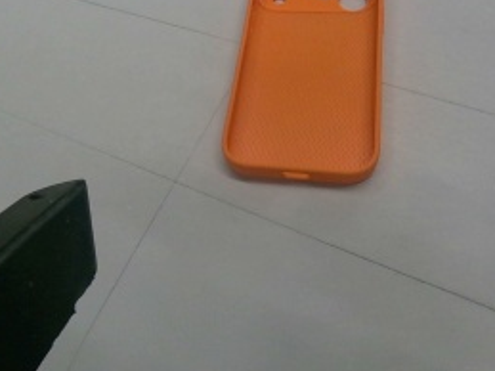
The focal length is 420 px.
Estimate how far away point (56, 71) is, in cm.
25.1
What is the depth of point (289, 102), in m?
0.22
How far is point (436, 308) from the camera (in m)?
0.17
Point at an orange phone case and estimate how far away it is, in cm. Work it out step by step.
Pixel: (301, 127)
Endpoints: (240, 60), (381, 65)
Apparent size = √((381 - 240)² + (65 - 60)²) = 141 px
Real size ≈ 7.7 cm
Distance = focal length × real size / apparent size = 420 × 7.7 / 141 = 22.9 cm
